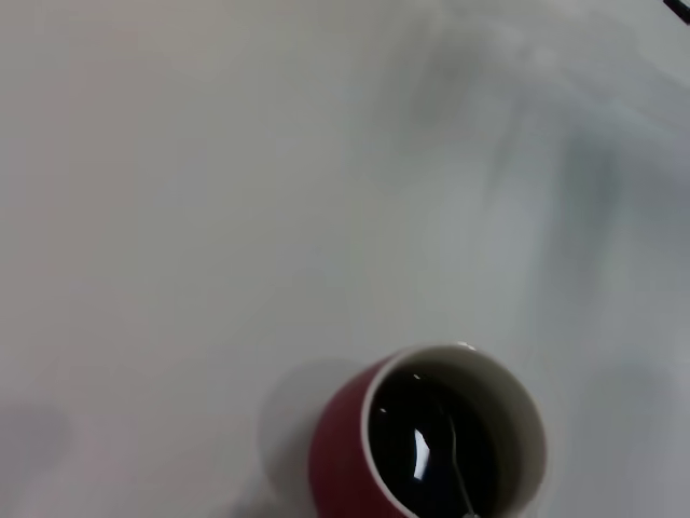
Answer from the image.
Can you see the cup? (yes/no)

Yes.

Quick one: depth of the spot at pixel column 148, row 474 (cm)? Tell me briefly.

I'd say 30.5 cm.

